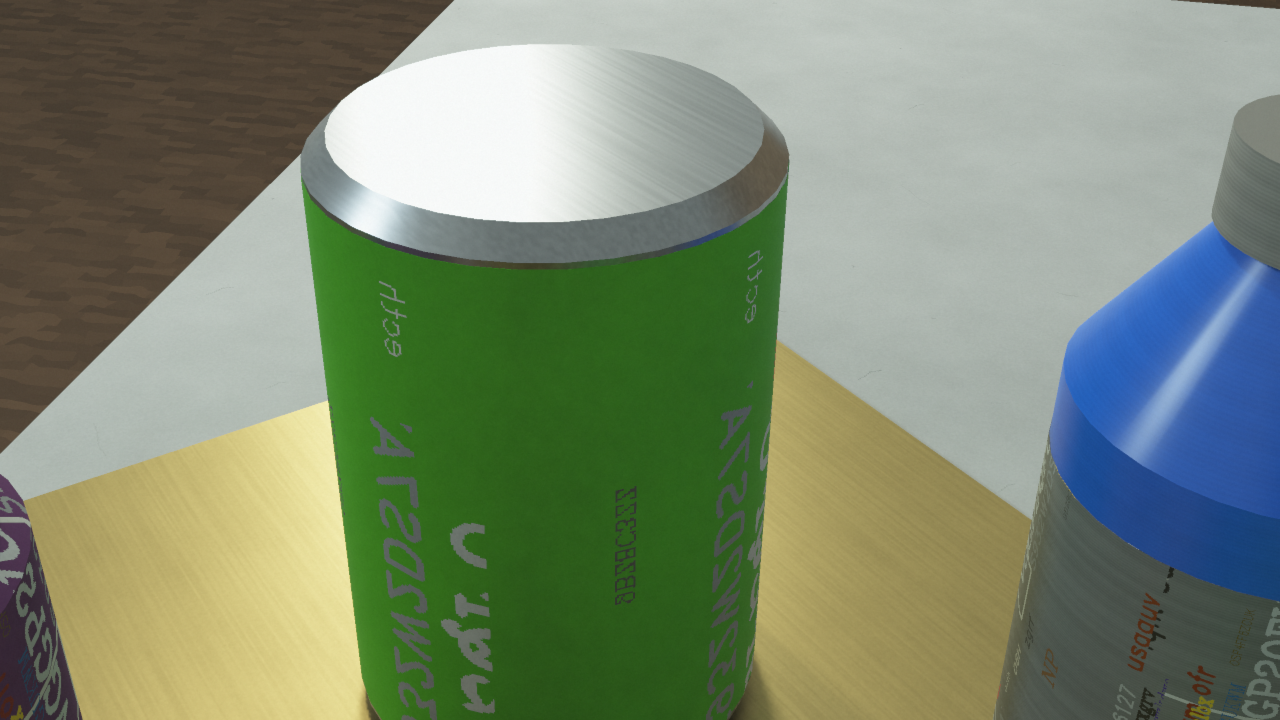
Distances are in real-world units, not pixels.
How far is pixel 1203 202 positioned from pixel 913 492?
18.9 centimetres

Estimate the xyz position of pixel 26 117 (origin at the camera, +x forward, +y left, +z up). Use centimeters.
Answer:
(232.3, 95.9, 37.9)

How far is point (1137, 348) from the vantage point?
0.649 ft

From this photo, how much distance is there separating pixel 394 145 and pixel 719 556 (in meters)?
0.08

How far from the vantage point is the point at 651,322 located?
0.20m

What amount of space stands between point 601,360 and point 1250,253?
0.279 ft

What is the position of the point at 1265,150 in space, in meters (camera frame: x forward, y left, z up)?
(0.182, -0.077, 0.026)

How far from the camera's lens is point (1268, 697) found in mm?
197

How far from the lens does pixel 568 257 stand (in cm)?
19.6

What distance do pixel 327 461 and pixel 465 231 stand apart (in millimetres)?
152

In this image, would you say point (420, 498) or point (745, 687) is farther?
point (745, 687)

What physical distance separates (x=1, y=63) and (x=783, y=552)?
2523 mm

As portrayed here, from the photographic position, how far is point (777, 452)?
13.42 inches

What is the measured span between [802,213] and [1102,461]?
0.26 meters

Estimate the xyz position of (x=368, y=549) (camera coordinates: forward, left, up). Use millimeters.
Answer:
(240, 44, -31)

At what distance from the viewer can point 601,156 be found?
0.21 m

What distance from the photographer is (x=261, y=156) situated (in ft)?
7.26

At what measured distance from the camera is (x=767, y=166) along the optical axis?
8.54 inches

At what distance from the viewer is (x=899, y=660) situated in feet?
0.93

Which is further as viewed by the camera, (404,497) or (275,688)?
(275,688)
